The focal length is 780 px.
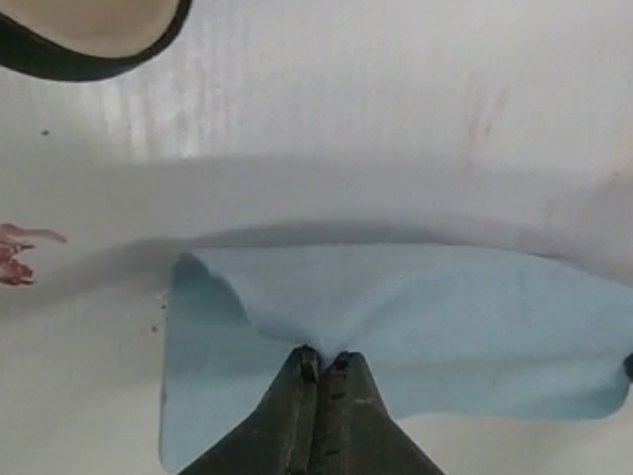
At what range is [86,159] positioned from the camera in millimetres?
152

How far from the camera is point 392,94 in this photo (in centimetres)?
18.3

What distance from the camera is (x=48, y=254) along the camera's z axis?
6.12 inches

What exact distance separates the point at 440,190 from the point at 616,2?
0.236 ft

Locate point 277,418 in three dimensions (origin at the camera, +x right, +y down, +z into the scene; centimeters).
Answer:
(-0.5, 2.5, 10.4)

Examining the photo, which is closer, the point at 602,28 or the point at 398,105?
the point at 398,105

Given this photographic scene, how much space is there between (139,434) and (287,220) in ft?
0.203

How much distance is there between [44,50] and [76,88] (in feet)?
0.179

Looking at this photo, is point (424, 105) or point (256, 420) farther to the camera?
point (424, 105)

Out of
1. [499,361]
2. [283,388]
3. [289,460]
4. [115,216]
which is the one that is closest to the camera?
[289,460]

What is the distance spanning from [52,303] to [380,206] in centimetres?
8.1

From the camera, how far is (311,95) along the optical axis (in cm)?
17.2

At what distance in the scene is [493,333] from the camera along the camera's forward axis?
0.180 metres

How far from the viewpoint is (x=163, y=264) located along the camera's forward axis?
0.558 ft

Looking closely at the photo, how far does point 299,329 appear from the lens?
0.151 m

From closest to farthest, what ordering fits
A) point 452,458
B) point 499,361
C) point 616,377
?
point 499,361 < point 616,377 < point 452,458

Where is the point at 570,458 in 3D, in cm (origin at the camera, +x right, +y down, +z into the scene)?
(10.2, 8.8, 30.1)

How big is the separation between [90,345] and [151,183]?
1.51 inches

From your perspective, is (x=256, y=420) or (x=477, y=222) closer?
(x=256, y=420)

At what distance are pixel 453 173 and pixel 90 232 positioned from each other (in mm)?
95

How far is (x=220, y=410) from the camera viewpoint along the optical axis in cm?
19.1

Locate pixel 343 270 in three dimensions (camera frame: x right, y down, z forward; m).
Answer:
(0.006, 0.007, 0.173)

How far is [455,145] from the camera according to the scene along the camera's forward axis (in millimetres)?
200
